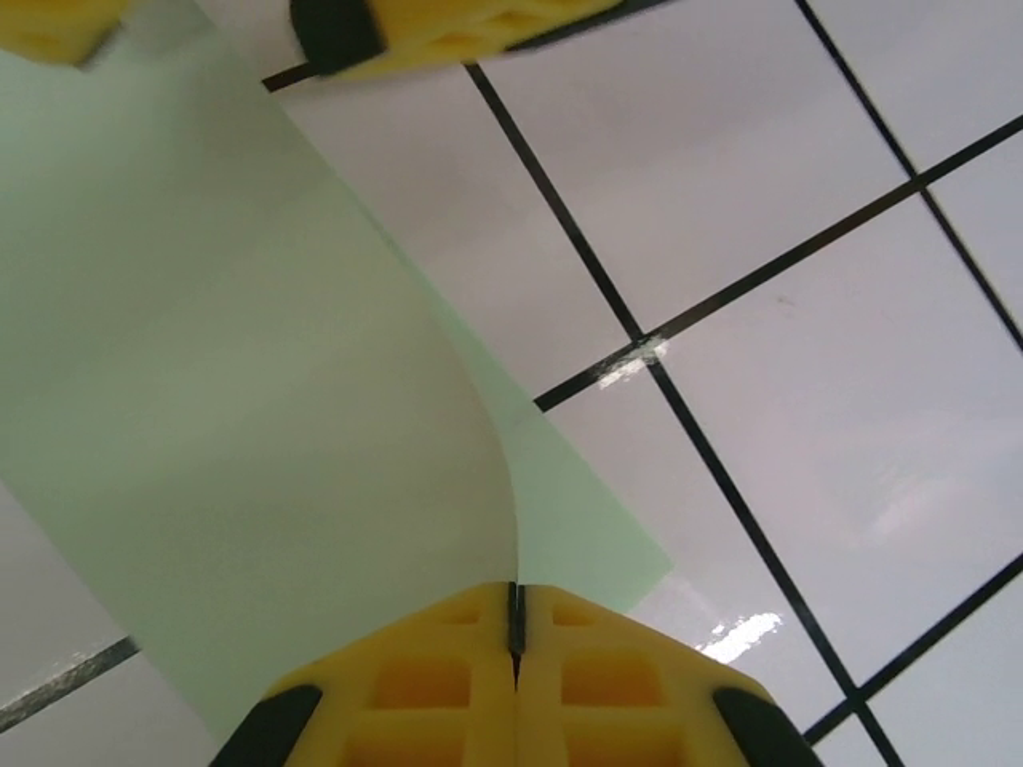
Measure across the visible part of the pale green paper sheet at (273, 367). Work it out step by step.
True span ≈ 9.4 cm
Endpoints: (61, 549), (398, 260)
Apparent span = √((398 - 61)² + (549 - 260)²) = 444 px
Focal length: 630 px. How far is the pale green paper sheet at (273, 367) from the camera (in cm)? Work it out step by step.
Depth = focal length × true span / apparent span = 630 × 9.4 / 444 = 13.3 cm
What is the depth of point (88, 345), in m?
0.14
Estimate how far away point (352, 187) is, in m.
0.15
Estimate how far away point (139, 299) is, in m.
0.14
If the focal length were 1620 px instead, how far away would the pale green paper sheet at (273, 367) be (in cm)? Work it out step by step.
Depth = focal length × true span / apparent span = 1620 × 9.4 / 444 = 34.3 cm
